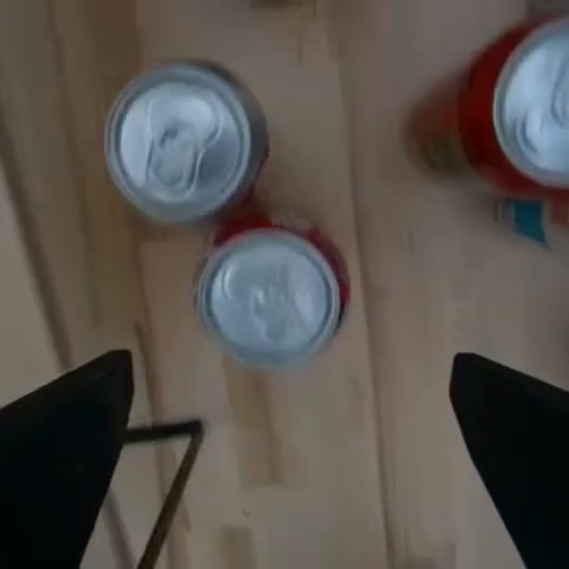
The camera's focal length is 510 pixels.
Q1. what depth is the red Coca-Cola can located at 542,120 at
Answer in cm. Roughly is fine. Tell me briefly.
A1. 17cm from the camera.

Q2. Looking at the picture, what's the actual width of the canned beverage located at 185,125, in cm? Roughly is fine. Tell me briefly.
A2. The canned beverage located at 185,125: about 6cm.

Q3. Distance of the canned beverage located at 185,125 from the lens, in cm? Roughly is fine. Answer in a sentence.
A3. It's 18cm away.

